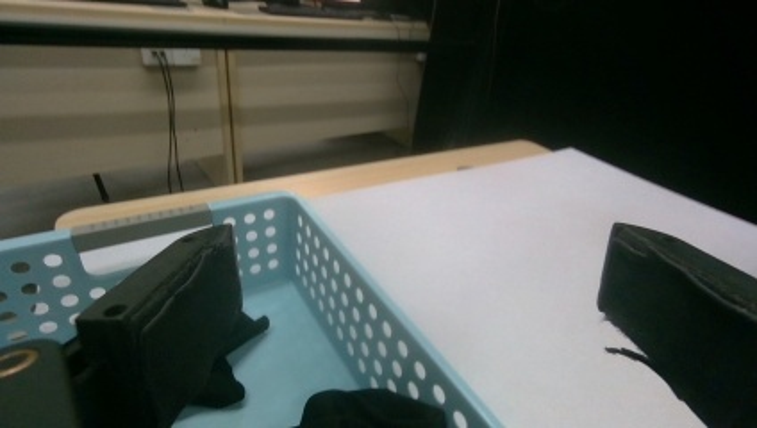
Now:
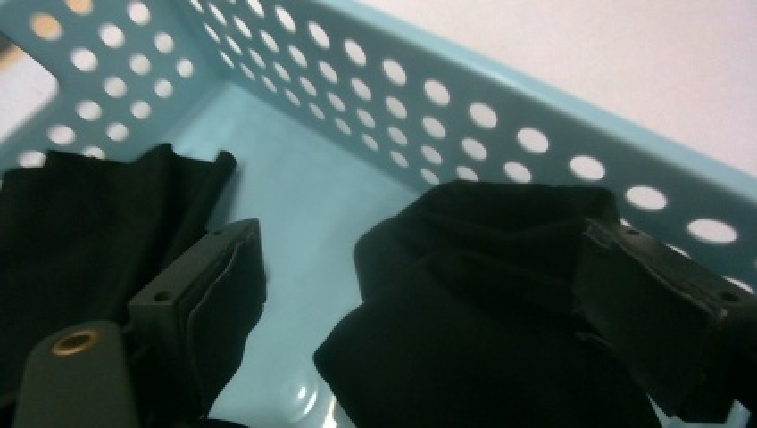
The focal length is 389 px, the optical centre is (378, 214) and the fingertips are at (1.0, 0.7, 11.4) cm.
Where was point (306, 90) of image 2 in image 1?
[330, 304]
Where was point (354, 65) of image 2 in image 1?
[357, 301]
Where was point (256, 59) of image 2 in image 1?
[313, 277]
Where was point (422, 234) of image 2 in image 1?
[348, 404]
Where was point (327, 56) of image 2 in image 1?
[347, 291]
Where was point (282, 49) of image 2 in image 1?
[328, 278]
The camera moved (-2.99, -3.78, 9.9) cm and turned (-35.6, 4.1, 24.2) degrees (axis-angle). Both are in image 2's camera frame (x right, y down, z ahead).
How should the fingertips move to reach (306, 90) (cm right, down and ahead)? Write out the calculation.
Match in image 1: (330, 304)
Lens distortion: small
Corrected for the turn = (330, 304) rotated by (35.6, -4.1, -24.2) degrees = (289, 79)
Shift in x = 289 - 306 = -17 px
Pixels from centre = 289 - 378 = -89 px
Depth = (focal length * move right - pixels from centre * move ahead) / shift = (389 * (-2.99) - (-89) * 9.9) / (-17) = (-1163.11 - (-881.1)) / (-17) = -282.01 / (-17) = 16.6 cm
Right of the camera = (x - centre x) * depth / focal length = (306 - 378) * 16.6 / 389 = -3.1 cm
Down from the camera = (y - centre y) * depth / focal length = (90 - 214) * 16.6 / 389 = -5.3 cm
Offset = (right, down, depth) - fingertips = (-3.1, -5.3, 16.6) - (1.0, 0.7, 11.4) = (-4.1, -6.0, 5.2) cm
Between the fingers? no
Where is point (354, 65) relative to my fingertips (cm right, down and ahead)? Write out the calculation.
Match in image 1: (357, 301)
Lens distortion: small
Corrected for the turn = (357, 301) rotated by (35.6, -4.1, -24.2) degrees = (313, 64)
Shift in x = 313 - 354 = -41 px
Pixels from centre = 313 - 378 = -65 px
Depth = (focal length * move right - pixels from centre * move ahead) / shift = (389 * (-2.99) - (-65) * 9.9) / (-41) = (-1163.11 - (-643.5)) / (-41) = -519.61 / (-41) = 12.7 cm
Right of the camera = (x - centre x) * depth / focal length = (354 - 378) * 12.7 / 389 = -0.8 cm
Down from the camera = (y - centre y) * depth / focal length = (65 - 214) * 12.7 / 389 = -4.9 cm
Offset = (right, down, depth) - fingertips = (-0.8, -4.9, 12.7) - (1.0, 0.7, 11.4) = (-1.8, -5.6, 1.3) cm
Between the fingers? no
